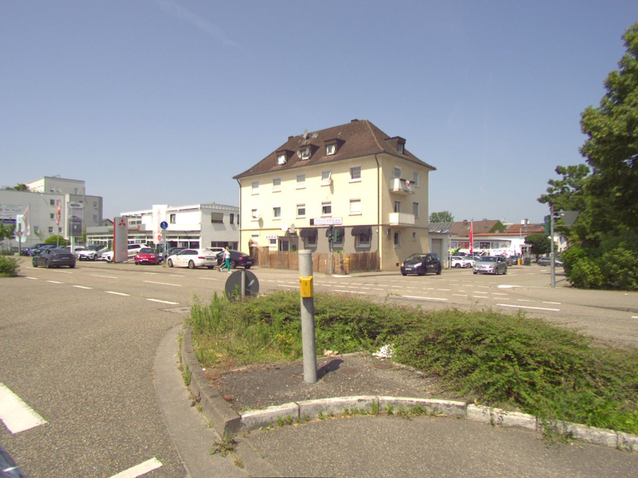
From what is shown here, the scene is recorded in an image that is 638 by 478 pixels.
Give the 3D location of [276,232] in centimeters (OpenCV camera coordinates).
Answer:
(-443, -67, 4114)

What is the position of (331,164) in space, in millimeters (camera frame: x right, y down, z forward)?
(1140, -6593, 36393)

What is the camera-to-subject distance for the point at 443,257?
49446mm

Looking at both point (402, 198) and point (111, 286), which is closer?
point (111, 286)

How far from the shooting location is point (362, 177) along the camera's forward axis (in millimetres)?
34589

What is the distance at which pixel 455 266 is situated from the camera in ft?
166

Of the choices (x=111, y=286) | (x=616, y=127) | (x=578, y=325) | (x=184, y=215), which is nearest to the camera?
(x=578, y=325)

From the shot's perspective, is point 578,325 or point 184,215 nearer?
point 578,325

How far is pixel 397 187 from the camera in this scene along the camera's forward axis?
111 ft

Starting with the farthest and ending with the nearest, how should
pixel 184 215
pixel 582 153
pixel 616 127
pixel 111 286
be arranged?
pixel 184 215 > pixel 582 153 > pixel 111 286 > pixel 616 127

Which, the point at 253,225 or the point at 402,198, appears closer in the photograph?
the point at 402,198

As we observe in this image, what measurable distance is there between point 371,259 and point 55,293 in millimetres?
23772

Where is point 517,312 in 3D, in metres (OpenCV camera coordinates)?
(5.27, 1.89, 10.96)

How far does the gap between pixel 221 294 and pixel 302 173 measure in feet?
87.9

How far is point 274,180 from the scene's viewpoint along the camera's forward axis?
4158 centimetres

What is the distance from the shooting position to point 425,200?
3983 centimetres

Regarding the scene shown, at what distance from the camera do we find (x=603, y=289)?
1641 cm

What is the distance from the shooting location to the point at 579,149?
16.5m

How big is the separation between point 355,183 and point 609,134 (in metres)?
22.1

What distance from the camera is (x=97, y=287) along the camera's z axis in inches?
587

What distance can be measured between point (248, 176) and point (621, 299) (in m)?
35.7

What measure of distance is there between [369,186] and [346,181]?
2.55 metres

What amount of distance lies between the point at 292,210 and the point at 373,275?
12492 millimetres
